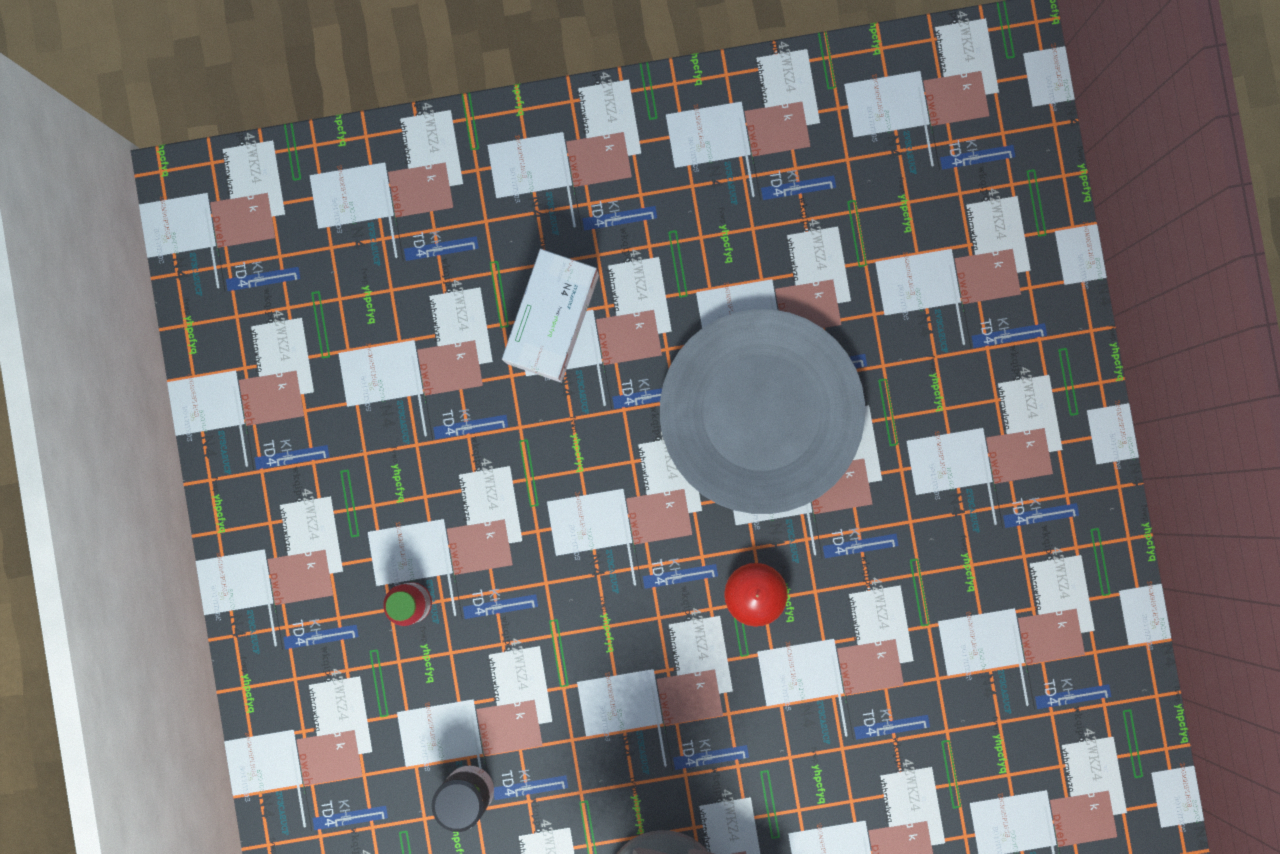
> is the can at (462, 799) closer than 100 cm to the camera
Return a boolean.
False
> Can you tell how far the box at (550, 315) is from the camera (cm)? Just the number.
228
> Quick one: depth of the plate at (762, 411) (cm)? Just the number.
234
